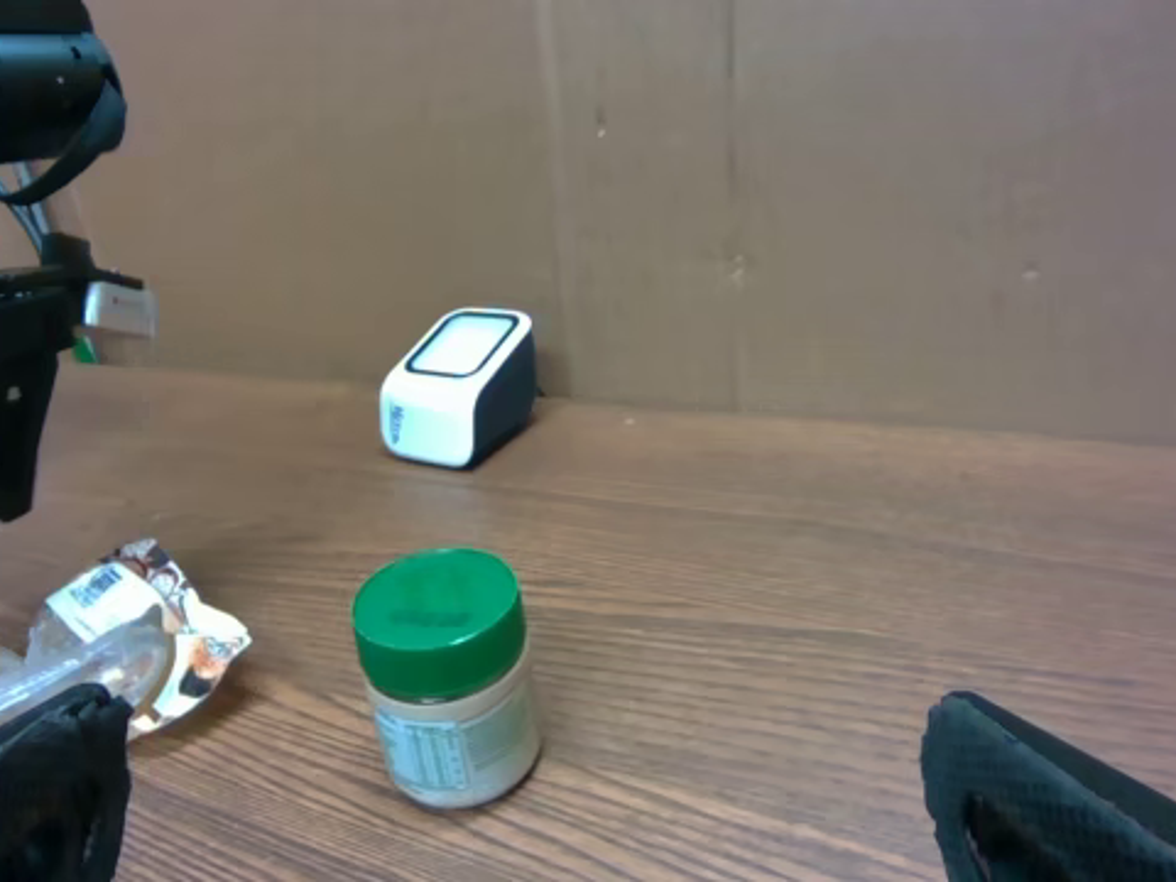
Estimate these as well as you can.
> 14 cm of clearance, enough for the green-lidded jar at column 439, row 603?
Yes
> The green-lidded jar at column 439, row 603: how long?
10 cm
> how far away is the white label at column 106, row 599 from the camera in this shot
40 cm
